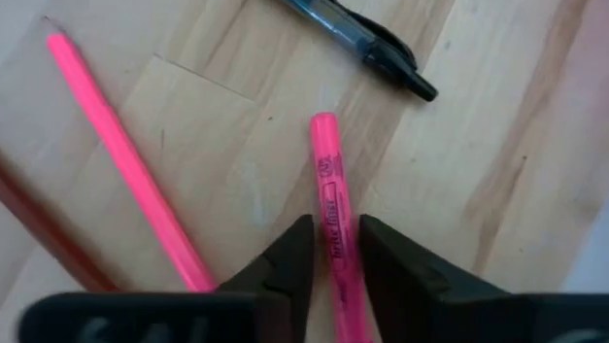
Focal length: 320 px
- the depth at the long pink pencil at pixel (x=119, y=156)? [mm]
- 83 mm
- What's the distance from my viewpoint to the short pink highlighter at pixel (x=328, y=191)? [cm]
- 8.0 cm
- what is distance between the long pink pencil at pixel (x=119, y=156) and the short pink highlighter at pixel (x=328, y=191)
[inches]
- 2.2 in
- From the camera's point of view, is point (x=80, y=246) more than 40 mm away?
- yes
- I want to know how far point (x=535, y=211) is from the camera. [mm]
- 83 mm
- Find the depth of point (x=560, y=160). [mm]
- 84 mm
